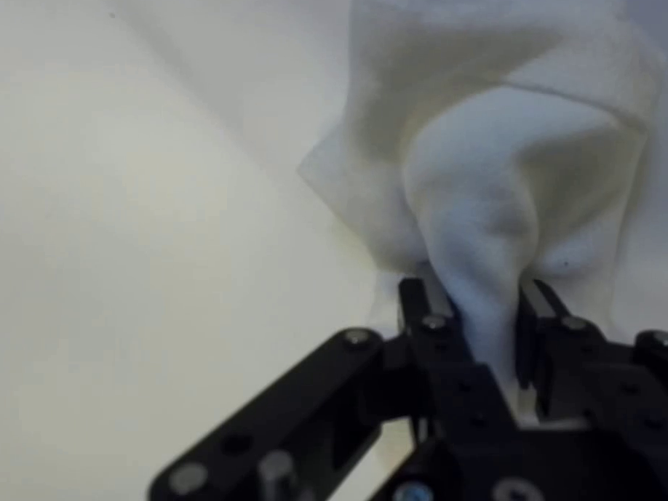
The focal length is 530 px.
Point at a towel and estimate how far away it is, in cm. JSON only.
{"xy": [473, 163], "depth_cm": 13.8}
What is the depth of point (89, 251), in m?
0.225
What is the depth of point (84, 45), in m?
0.185
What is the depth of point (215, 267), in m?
0.216
